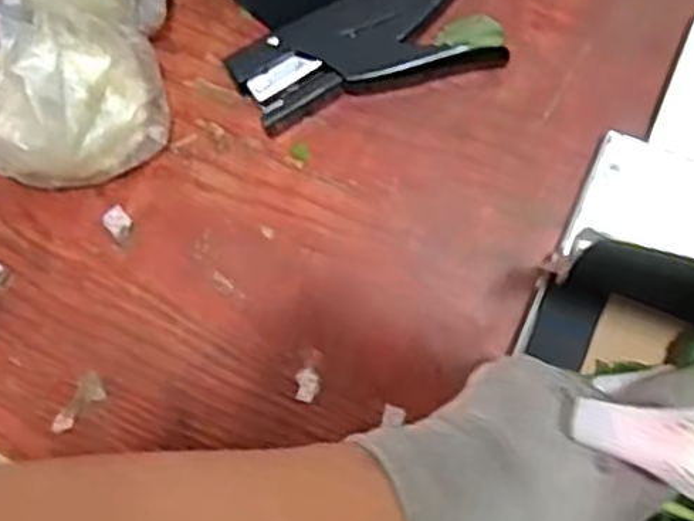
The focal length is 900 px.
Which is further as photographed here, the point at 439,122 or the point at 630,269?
the point at 439,122

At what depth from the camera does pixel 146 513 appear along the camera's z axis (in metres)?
0.317

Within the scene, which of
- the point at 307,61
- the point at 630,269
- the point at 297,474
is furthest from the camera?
the point at 307,61

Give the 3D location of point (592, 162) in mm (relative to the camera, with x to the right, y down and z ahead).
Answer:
(134, -54, 484)

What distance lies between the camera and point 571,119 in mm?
502

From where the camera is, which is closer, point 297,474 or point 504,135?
point 297,474

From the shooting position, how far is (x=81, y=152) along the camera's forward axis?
0.475m

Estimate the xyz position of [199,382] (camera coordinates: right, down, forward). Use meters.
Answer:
(-0.079, 0.066, 0.504)

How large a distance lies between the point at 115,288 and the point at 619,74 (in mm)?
309

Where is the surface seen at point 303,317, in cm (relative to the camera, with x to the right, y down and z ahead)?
(-2.4, 3.1, 50.2)

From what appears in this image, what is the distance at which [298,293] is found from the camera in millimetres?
504

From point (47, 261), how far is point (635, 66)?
1.143 feet

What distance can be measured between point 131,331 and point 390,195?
0.530 ft

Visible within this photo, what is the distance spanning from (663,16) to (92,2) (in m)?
0.313

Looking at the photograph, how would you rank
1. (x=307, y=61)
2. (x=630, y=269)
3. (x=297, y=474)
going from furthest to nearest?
(x=307, y=61) → (x=630, y=269) → (x=297, y=474)

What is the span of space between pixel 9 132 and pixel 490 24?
26.0 cm

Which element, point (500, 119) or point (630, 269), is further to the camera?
point (500, 119)

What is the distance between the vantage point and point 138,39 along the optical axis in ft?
1.613

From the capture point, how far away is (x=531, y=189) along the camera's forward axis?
0.498m

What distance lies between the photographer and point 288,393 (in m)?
0.500

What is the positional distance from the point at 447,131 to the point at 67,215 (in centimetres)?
22.3

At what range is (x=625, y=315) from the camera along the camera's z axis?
45.4cm

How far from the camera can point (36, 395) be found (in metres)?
0.515
